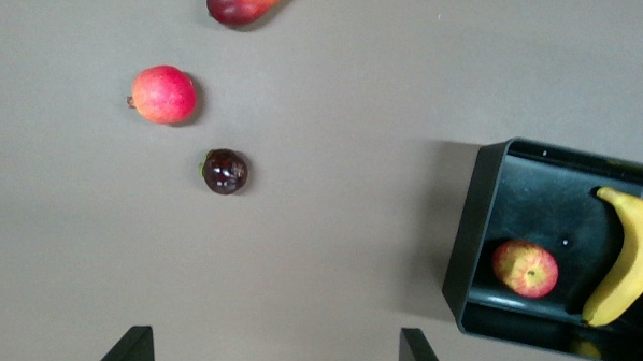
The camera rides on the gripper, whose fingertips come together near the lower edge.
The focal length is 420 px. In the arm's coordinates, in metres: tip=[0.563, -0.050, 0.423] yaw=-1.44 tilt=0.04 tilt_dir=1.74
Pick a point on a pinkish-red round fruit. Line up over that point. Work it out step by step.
Pinkish-red round fruit: pixel (163, 92)
Where the gripper would land: (307, 208)
Gap right in the image: about -0.172 m
Gap up in the image: about 0.157 m
Image right, in the arm's axes = (cos(yaw), sin(yaw)) = (cos(-1.44), sin(-1.44)) = (0.130, -0.991)
Image up, in the arm's axes = (-sin(yaw), cos(yaw)) = (0.991, 0.130)
Move = gap right * image right + gap up * image up = -0.172 * (0.130, -0.991) + 0.157 * (0.991, 0.130) = (0.133, 0.191) m
Goal = tip + move = (0.563, -0.050) + (0.133, 0.191) = (0.696, 0.141) m
Distance to move = sqrt(0.133^2 + 0.191^2) = 0.233 m
Lined up before the move (within 0.02 m)? 0.233 >= 0.02, so no
